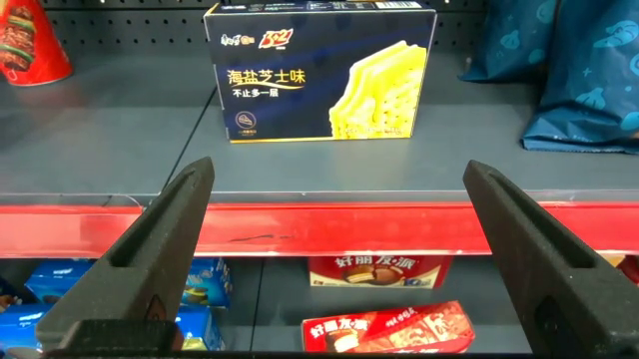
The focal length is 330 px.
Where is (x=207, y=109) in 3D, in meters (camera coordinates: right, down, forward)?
(-0.116, -0.073, 0.345)

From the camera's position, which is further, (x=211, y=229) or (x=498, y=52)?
(x=498, y=52)

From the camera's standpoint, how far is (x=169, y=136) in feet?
0.995

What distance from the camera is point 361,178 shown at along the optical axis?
0.257 meters

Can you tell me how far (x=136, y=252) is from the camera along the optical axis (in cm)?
8.0

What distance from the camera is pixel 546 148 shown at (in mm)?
280

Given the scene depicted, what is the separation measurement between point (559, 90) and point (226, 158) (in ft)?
0.986

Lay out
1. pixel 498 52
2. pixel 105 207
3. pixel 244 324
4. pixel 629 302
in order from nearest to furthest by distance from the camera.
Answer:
pixel 629 302
pixel 105 207
pixel 498 52
pixel 244 324

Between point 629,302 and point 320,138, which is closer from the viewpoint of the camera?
point 629,302

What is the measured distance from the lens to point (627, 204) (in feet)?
0.779

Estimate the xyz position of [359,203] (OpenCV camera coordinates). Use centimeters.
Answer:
(3.2, 1.9, 24.3)

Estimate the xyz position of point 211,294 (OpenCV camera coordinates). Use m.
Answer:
(-0.180, 0.198, 0.555)

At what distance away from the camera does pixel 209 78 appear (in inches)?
15.89

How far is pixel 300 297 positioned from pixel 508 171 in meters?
0.442

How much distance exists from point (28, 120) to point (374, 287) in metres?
0.553

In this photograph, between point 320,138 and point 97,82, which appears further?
point 97,82

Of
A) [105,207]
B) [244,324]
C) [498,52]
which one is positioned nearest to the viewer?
[105,207]

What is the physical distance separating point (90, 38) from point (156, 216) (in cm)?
49.7

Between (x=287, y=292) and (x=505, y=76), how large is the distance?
483mm

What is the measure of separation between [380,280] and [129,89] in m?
0.500

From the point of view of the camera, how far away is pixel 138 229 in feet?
0.275

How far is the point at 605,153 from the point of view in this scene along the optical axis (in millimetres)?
277

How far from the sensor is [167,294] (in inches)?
3.25
